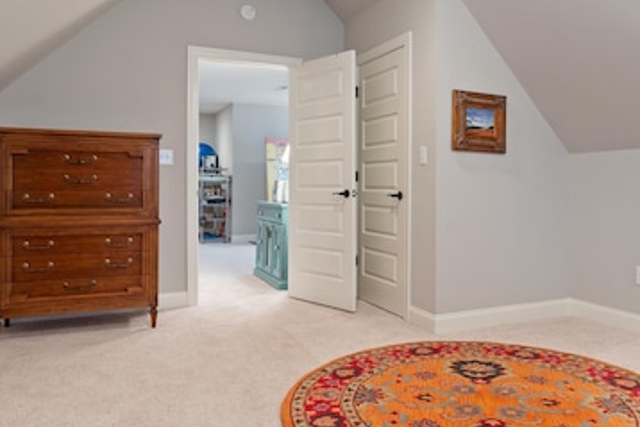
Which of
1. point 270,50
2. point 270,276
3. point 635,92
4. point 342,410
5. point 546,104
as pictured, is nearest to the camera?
point 342,410

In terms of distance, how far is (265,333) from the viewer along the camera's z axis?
3.68 meters

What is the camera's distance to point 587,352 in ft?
10.2

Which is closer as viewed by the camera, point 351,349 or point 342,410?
point 342,410

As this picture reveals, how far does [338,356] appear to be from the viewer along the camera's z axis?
315 centimetres

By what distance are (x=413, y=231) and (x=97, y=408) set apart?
2237 millimetres

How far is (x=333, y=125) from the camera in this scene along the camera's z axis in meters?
4.36

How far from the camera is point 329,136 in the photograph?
4.39 metres

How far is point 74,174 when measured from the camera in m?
3.61

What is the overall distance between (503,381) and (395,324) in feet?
4.10

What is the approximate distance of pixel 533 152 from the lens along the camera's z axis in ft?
13.0

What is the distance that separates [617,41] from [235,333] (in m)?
2.92

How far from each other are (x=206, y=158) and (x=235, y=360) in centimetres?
758

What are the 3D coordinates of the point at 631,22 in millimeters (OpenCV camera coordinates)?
(1688, -1033, 2856)

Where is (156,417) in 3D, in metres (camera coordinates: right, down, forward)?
(-0.66, 0.84, 2.36)

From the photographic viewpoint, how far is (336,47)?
4884 mm

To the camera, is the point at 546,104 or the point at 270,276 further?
the point at 270,276

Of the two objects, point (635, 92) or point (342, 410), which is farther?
point (635, 92)

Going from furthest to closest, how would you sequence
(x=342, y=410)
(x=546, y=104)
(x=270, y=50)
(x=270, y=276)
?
(x=270, y=276), (x=270, y=50), (x=546, y=104), (x=342, y=410)

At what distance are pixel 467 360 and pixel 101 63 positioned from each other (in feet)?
10.8

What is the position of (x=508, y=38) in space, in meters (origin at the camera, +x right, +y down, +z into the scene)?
(1.27, -1.17, 3.61)

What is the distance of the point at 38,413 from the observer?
2431mm

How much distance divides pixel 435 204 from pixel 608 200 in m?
1.29
